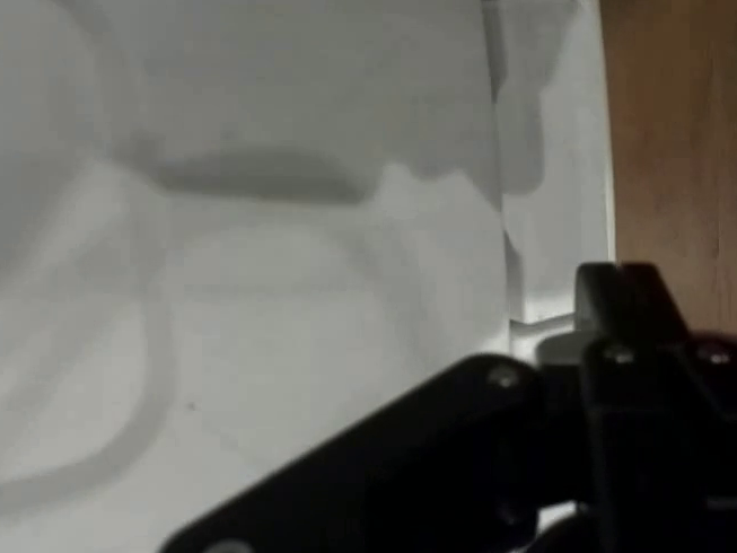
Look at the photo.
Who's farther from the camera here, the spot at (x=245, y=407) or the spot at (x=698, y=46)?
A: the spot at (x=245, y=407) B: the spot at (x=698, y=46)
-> B
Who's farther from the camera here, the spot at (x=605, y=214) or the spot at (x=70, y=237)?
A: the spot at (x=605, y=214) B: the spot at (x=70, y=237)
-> A
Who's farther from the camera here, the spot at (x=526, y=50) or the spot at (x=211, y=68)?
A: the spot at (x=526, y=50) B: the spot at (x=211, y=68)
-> A
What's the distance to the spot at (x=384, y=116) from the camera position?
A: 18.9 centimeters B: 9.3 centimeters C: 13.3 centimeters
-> A
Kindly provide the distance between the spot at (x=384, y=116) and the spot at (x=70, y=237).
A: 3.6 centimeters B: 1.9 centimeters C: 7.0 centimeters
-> C
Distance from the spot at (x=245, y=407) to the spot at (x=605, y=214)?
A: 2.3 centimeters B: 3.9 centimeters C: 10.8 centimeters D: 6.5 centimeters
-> C
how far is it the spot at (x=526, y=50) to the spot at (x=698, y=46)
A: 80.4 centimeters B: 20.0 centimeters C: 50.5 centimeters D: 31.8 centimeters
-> A
